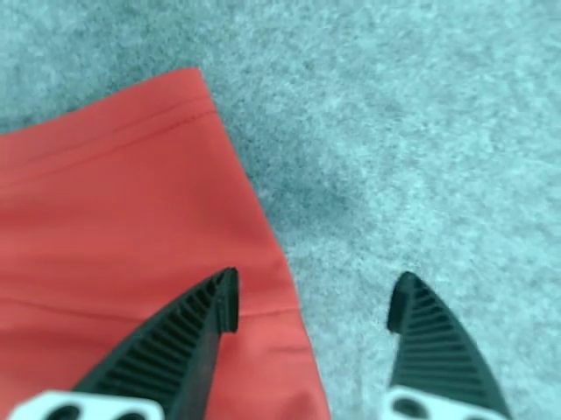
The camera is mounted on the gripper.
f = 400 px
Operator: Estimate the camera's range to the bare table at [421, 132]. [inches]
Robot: 6.0 in
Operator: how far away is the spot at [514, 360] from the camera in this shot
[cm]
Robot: 14.9 cm
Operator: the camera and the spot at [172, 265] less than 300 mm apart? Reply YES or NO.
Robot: YES
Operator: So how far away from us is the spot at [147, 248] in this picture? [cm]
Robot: 14.2 cm
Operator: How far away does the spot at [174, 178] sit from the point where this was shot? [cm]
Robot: 14.3 cm
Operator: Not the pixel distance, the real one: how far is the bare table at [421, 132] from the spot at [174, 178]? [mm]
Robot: 94 mm
